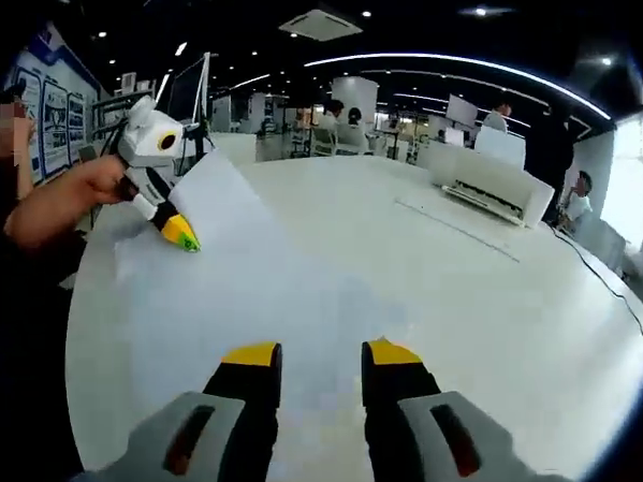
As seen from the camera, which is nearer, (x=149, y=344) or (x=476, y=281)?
(x=149, y=344)

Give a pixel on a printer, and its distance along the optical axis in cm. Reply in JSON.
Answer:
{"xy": [490, 185], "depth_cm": 53.1}

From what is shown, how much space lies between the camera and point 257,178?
1.755ft

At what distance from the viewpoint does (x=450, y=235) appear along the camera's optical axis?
345mm

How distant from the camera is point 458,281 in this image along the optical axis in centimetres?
23.1

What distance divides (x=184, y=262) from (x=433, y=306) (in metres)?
0.266

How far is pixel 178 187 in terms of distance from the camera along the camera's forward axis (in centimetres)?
22.1

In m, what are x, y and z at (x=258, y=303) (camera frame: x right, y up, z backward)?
(-0.054, -0.053, -0.183)

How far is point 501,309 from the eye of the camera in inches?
7.37

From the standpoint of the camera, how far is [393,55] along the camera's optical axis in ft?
10.081

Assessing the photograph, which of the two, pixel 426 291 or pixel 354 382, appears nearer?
pixel 354 382

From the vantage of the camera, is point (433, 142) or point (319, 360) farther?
point (433, 142)

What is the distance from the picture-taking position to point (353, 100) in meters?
5.221

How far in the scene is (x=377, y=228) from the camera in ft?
1.110

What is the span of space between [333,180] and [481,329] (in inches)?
19.09

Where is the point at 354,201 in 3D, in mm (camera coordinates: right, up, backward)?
(66, 79, -441)

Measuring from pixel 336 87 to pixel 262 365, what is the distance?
655.1cm

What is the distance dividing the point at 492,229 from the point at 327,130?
3.166 meters
